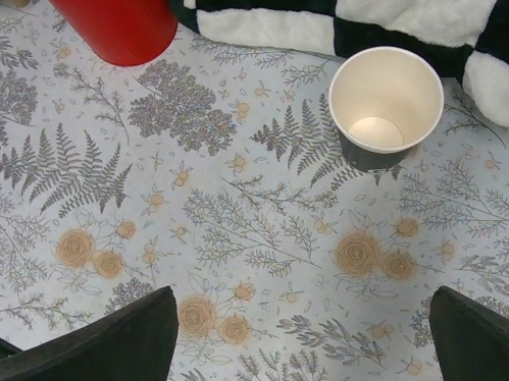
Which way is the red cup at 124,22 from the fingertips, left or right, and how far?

175 millimetres left

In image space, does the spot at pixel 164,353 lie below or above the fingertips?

below

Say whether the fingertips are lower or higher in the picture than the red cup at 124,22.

lower

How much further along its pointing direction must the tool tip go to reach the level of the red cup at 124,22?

about 354 millimetres

